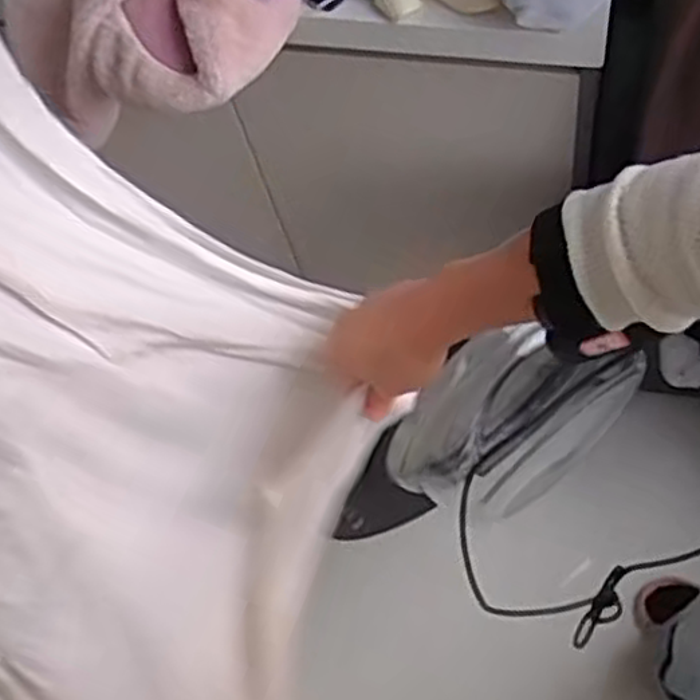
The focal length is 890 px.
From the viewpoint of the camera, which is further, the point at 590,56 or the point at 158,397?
the point at 590,56

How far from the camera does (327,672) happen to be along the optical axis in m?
1.284

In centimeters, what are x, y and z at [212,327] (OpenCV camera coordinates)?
(-8.7, -1.8, 61.1)

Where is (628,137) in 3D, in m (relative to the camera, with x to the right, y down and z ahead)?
(0.274, -0.209, 0.830)

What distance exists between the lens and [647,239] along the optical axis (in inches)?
15.84

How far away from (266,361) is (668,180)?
12.39 inches

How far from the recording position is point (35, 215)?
0.555 meters

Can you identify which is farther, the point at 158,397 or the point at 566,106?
the point at 566,106

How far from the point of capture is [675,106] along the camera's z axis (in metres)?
0.744

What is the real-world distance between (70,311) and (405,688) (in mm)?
916

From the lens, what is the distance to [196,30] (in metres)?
0.771

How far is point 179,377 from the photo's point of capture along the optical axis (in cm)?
60.1

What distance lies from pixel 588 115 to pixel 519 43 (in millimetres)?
112

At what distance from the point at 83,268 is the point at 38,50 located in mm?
412

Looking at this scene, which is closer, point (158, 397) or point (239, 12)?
point (158, 397)

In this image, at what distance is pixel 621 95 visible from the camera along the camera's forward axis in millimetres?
785

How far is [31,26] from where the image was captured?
86.1 centimetres

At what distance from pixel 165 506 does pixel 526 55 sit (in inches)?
19.04

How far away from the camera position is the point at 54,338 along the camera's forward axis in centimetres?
55.6

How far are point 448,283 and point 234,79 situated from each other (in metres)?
0.395

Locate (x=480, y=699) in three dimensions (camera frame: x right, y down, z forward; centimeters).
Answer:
(19.0, 47.4, 131.0)
